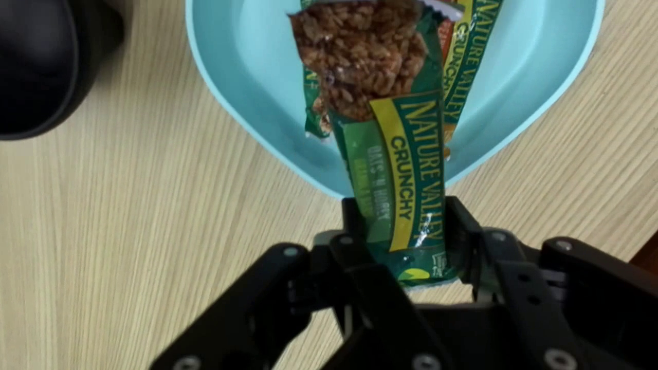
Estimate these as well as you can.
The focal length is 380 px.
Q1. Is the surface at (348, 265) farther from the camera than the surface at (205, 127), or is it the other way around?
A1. the surface at (205, 127)

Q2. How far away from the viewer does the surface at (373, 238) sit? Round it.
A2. 16cm

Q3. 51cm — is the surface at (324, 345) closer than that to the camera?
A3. yep

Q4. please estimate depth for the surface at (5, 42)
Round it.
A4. 22cm

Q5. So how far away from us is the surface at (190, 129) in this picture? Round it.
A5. 26cm

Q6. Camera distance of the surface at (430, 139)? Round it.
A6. 14cm

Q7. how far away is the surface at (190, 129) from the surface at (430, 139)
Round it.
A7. 18cm

